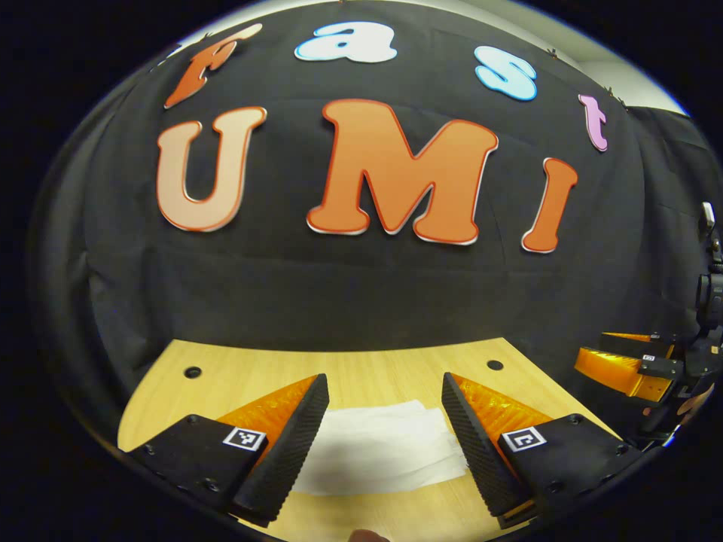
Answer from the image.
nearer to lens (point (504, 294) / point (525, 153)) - Point (525, 153)
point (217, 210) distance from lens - 41.6 cm
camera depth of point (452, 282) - 50.8 cm
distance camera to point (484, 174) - 39.7 cm
